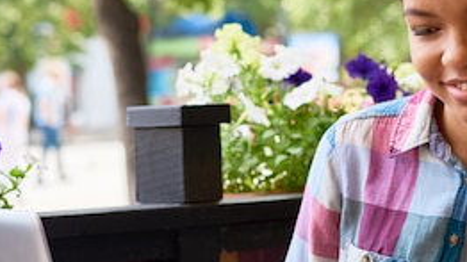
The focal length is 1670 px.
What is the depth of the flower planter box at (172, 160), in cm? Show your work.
Edges: (126, 114), (231, 115)
Real span: about 21.7 cm
Span in the image = sqrt((231 - 126)^2 + (115 - 114)^2) = 105 px
Distance = focal length * real span / span in the image = 1670 * 21.7 / 105 = 345.1 cm
